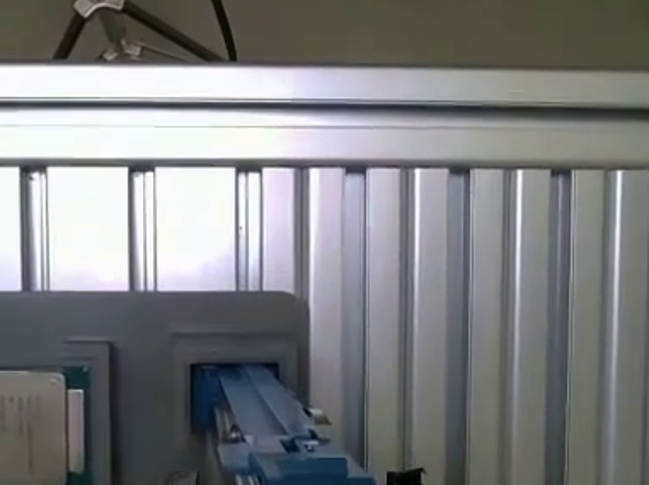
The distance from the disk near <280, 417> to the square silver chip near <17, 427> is 102 mm.
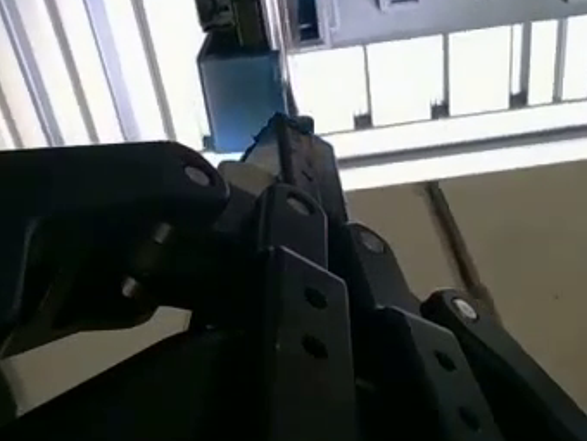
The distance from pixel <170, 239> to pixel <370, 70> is 249 mm.
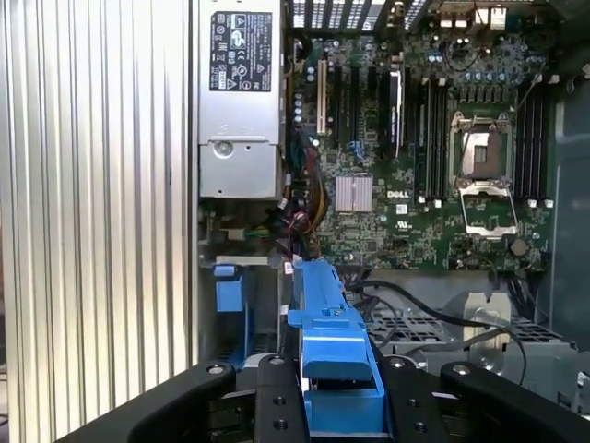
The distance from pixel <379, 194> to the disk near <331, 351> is 375 mm.
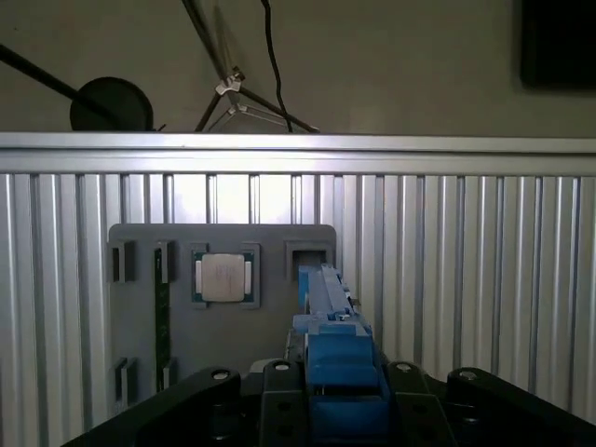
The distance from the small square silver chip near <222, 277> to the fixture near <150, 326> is 80 mm.
